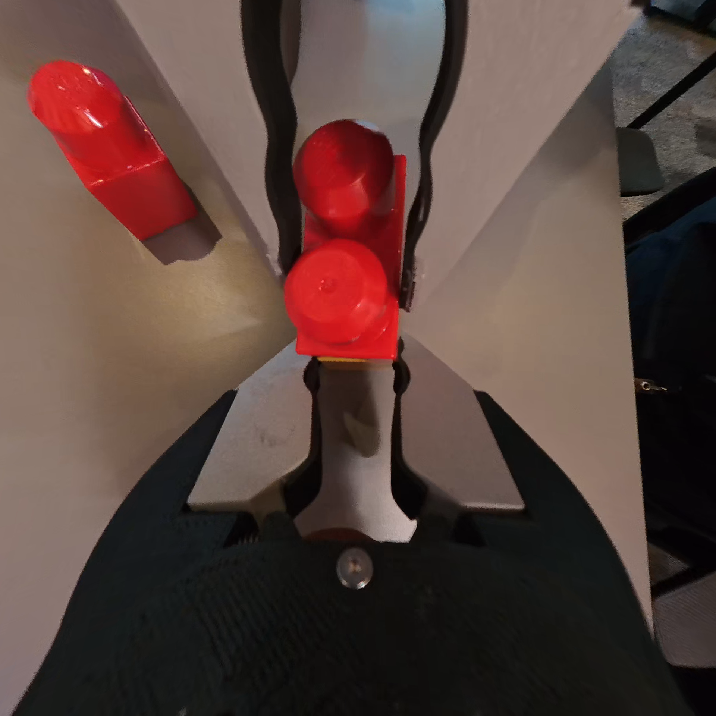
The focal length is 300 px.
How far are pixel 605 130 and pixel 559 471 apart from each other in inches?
10.48

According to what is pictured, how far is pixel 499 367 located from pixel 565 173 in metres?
0.14

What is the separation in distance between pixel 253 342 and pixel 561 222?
0.20 m

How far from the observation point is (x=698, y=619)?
0.992ft

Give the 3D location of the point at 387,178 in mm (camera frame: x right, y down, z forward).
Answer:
(7, -46, 76)

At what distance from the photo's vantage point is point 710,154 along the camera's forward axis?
4.402ft

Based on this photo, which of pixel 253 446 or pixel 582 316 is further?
pixel 582 316

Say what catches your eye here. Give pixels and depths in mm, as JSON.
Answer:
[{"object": "pale worktop", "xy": [97, 368], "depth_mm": 137}, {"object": "red two-stud block", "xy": [348, 271], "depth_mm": 72}]

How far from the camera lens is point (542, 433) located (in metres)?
0.17

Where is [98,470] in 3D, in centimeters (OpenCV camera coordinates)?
(-11.4, 5.0, 13.2)

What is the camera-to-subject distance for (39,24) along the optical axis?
15.3 centimetres

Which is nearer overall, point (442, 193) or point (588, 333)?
point (442, 193)

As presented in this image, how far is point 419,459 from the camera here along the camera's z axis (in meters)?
0.07

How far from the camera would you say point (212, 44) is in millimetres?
47

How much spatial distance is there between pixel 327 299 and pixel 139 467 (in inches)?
5.02

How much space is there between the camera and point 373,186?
0.07m

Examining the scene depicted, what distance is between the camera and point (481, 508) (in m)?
0.06
